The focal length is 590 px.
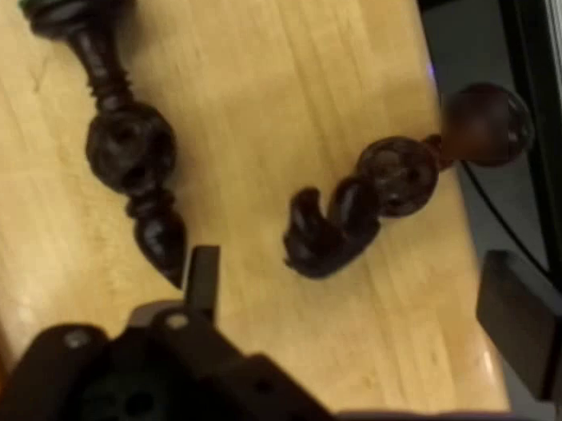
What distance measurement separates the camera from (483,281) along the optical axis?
16.9cm

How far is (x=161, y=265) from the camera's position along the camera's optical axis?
0.564 ft

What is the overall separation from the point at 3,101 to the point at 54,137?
0.018 meters

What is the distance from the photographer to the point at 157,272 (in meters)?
0.187

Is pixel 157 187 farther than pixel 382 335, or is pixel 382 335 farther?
pixel 382 335

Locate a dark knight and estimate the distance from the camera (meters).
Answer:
(397, 176), 0.184 meters

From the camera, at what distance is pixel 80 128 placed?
17.5cm

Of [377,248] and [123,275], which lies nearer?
[123,275]

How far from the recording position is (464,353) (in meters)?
0.221

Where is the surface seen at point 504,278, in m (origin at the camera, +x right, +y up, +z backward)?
(0.057, -0.018, -0.155)

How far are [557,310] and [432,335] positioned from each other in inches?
3.46

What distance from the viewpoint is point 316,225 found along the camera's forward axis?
0.181 m

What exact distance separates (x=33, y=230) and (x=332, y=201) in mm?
93

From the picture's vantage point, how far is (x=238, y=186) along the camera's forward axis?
19.0 centimetres

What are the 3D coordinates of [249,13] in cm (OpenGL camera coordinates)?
(-1.0, 6.2, -18.4)

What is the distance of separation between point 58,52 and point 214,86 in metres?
0.048

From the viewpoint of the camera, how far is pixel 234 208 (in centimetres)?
19.1

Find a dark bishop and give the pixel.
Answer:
(131, 148)

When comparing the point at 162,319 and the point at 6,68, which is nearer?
the point at 162,319
